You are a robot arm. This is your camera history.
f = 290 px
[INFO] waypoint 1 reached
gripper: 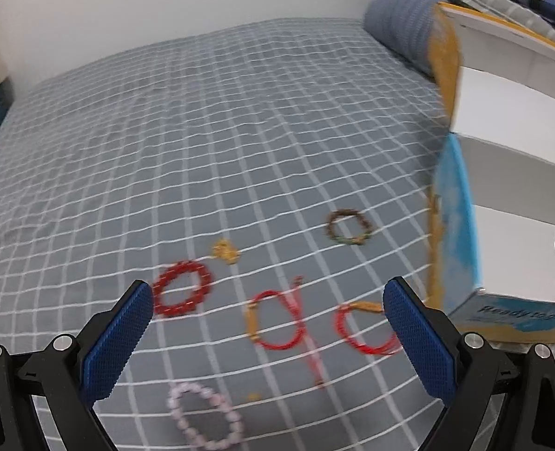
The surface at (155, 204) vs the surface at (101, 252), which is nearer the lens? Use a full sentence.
When the surface at (155, 204) and the surface at (101, 252) are compared by distance to the camera, the closer is the surface at (101, 252).
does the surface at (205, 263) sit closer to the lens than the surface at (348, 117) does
yep
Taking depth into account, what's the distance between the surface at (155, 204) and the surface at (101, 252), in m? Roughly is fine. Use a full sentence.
The vector from the surface at (155, 204) to the surface at (101, 252) has a length of 0.11 metres.
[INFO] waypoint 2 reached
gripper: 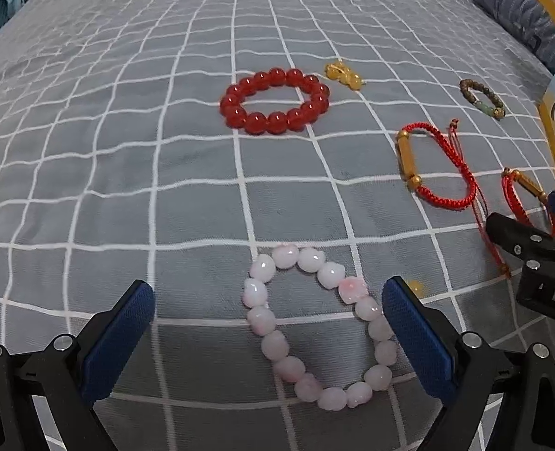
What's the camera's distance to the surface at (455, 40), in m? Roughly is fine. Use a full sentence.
Seen from the camera, the surface at (455, 40) lies at a depth of 0.33 metres.
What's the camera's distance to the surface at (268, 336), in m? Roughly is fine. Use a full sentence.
The z-distance from the camera to the surface at (268, 336) is 0.11 metres.
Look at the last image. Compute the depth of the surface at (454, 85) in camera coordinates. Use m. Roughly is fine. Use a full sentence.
The distance between the lens and the surface at (454, 85) is 0.23 metres.
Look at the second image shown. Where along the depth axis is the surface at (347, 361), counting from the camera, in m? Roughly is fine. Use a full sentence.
The estimated depth of the surface at (347, 361) from the camera is 0.11 metres.
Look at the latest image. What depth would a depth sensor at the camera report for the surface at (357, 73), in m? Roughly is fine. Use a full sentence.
In camera coordinates, the surface at (357, 73) has a depth of 0.21 metres.
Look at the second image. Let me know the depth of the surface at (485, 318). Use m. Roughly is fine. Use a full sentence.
As far as I can tell, the surface at (485, 318) is 0.12 metres from the camera.
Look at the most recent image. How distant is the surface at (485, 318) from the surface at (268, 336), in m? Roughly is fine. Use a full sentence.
The distance of the surface at (268, 336) from the surface at (485, 318) is about 0.12 metres.
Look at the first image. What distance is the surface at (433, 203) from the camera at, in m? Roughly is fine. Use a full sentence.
From where the picture was taken, the surface at (433, 203) is about 0.36 metres away.
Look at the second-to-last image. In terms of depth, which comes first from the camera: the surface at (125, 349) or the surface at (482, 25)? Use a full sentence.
Between the surface at (125, 349) and the surface at (482, 25), the one more in the foreground is the surface at (125, 349).
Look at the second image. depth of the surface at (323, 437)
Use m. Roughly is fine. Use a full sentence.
The range from the camera to the surface at (323, 437) is 0.09 metres.
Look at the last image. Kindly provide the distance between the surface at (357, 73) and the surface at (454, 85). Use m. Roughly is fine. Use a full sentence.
Taking depth into account, the surface at (357, 73) and the surface at (454, 85) are 0.12 metres apart.
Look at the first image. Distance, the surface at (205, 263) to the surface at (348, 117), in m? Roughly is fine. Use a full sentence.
The surface at (348, 117) lies at a distance from the surface at (205, 263) of about 0.43 metres.
